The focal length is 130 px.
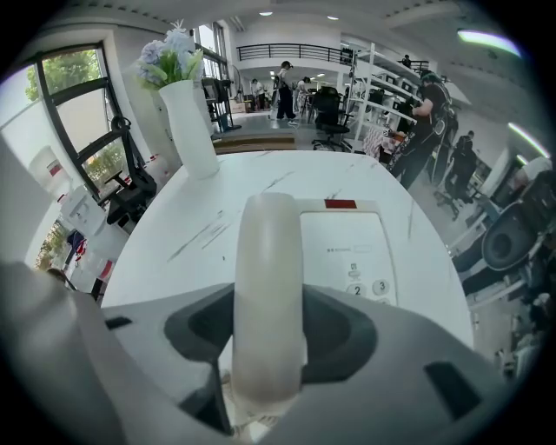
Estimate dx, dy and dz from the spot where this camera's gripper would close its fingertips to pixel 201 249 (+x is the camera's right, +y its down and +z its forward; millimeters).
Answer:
(-107, -9, 84)

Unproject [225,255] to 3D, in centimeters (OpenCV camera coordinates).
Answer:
(-7.0, 5.0, 18.4)

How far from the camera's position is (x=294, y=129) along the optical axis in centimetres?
243.5

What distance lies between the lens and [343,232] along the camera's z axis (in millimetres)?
123

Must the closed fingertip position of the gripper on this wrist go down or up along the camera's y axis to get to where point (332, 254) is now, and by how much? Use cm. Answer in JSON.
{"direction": "up", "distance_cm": 2.3}

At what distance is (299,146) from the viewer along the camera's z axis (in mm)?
2224

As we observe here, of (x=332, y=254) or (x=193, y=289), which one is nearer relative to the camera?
(x=332, y=254)

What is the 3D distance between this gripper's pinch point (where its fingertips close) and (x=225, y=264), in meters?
0.092

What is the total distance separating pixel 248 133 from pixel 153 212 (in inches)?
113.78

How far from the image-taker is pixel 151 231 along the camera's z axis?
0.708 feet

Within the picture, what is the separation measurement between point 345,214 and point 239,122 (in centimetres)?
417.7

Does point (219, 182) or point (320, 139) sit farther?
point (320, 139)

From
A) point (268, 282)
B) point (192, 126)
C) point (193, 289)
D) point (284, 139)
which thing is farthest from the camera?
point (284, 139)

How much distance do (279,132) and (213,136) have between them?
4.767 feet

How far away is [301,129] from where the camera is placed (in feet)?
7.604

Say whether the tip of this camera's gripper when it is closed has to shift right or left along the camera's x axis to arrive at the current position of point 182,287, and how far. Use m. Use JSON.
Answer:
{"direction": "left", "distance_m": 0.121}

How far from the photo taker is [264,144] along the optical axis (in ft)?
7.378

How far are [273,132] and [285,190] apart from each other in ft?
9.144

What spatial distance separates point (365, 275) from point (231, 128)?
3.701 metres

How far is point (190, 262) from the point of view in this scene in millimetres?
176

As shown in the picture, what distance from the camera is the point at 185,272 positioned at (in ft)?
0.546

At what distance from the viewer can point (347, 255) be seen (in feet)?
0.370

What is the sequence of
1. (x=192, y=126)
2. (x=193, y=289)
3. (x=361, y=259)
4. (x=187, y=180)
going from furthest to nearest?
1. (x=187, y=180)
2. (x=192, y=126)
3. (x=193, y=289)
4. (x=361, y=259)

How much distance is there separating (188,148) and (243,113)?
210.47 inches

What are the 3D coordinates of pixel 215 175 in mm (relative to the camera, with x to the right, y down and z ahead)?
(-159, -128, 332)

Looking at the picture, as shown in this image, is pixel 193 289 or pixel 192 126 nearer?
pixel 193 289

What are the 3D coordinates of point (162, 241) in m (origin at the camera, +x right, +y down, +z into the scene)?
(-0.206, 0.036, 0.202)
